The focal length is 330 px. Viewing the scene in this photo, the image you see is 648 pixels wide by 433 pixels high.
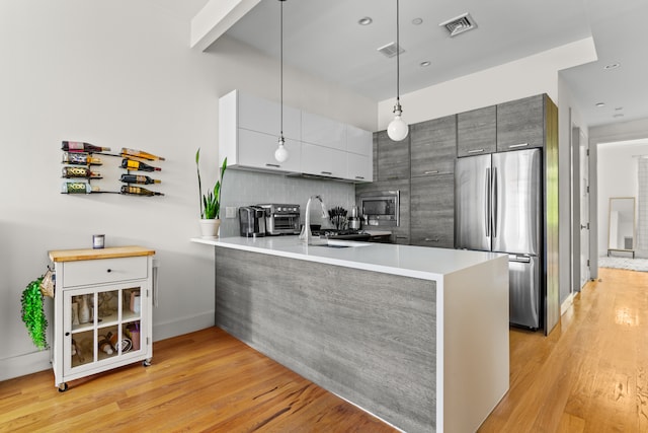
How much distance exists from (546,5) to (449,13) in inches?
31.5

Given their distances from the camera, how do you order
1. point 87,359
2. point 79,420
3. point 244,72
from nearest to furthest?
point 79,420
point 87,359
point 244,72

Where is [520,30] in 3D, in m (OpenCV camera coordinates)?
(1.91, -1.80, 3.25)

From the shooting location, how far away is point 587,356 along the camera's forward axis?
2.67 meters

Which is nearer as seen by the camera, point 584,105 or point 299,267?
point 299,267

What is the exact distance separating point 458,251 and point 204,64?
2.90 meters

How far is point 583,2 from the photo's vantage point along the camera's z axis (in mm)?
2736

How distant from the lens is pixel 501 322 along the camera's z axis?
197 centimetres

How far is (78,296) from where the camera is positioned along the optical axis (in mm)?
2246

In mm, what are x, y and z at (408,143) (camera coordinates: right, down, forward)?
(1082, -933, 4277)

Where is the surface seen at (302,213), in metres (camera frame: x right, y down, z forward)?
(-0.28, -0.04, 4.33)

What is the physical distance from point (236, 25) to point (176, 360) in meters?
3.08

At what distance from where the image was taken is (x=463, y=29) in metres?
3.21

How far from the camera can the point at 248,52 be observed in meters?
3.65

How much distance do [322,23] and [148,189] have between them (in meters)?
2.21

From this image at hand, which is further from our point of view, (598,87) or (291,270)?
(598,87)

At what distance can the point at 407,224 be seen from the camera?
14.0 ft

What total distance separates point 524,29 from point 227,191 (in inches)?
132

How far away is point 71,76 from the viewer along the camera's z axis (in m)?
2.55

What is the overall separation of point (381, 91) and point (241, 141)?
2.59 meters

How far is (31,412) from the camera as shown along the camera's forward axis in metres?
1.91

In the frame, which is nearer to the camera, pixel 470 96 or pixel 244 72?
pixel 244 72

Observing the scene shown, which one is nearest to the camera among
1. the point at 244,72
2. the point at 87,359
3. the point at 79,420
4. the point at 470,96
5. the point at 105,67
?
the point at 79,420
